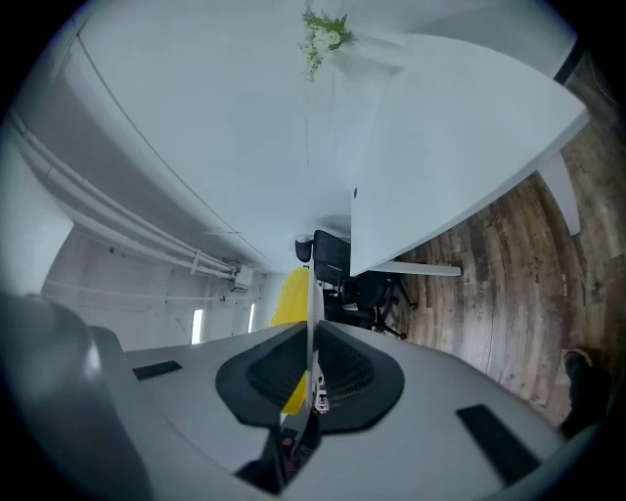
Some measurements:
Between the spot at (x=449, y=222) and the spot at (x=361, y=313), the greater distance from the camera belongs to the spot at (x=361, y=313).
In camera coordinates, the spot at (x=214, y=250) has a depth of 11.2 feet.
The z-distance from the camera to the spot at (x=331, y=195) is 3.7 feet.
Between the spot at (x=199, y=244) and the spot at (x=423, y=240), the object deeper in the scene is the spot at (x=199, y=244).
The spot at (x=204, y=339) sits 9.7 feet from the camera.
